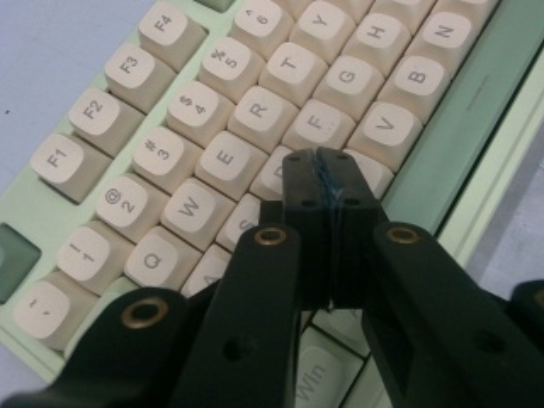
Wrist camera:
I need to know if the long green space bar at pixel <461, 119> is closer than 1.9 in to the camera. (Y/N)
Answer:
N
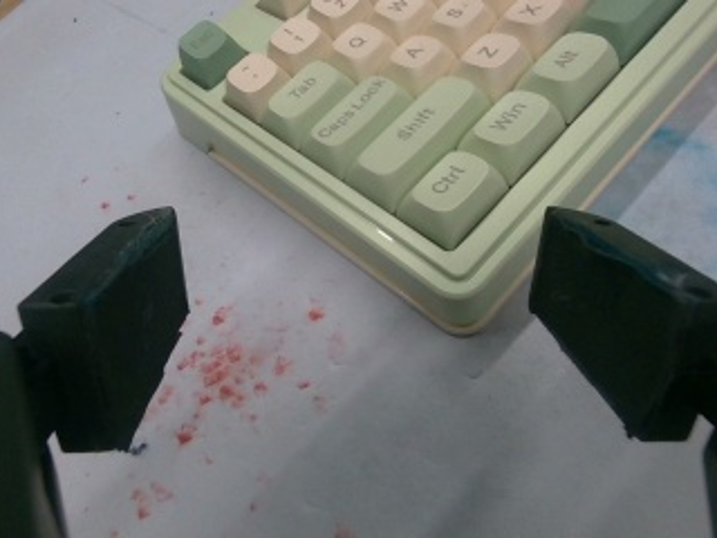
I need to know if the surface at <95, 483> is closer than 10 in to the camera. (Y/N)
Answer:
Y
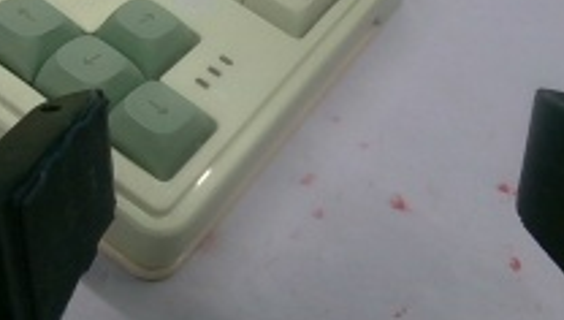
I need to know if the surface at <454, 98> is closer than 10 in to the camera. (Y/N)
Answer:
Y
